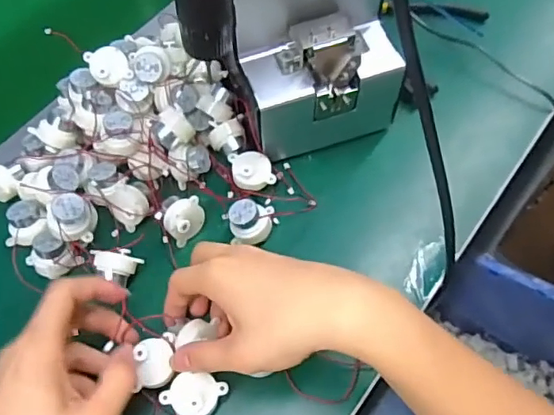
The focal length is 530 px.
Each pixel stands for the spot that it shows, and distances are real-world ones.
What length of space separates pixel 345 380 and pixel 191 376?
110 millimetres

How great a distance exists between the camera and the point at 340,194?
1.517ft

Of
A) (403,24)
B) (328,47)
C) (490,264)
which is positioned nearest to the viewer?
(403,24)

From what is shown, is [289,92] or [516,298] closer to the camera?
[289,92]

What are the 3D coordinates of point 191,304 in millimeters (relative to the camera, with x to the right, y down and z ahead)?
(-65, 73, 394)

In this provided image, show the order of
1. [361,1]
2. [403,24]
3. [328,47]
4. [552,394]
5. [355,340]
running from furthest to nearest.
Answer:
[552,394] → [361,1] → [328,47] → [355,340] → [403,24]

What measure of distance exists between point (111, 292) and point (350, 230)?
21.0 cm

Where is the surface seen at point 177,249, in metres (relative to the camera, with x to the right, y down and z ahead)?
(-0.081, 0.035, 0.427)

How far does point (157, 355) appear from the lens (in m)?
0.365

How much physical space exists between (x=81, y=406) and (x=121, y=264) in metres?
0.125

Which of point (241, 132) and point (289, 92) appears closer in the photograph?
point (289, 92)

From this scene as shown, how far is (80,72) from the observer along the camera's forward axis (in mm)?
454

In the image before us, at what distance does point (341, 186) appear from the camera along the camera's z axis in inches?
18.30

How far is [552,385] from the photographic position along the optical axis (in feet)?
3.338

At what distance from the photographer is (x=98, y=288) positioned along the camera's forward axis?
344mm

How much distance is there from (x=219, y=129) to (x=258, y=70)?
6.6 cm

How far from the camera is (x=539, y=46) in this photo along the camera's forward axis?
818mm

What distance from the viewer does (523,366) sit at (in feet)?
3.347

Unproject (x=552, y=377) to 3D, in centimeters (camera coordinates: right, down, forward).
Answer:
(51.4, 32.0, 101.9)

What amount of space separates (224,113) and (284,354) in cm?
23.0

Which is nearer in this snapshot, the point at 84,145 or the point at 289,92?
the point at 289,92

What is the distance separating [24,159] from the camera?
448 millimetres

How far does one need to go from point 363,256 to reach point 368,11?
8.12 inches
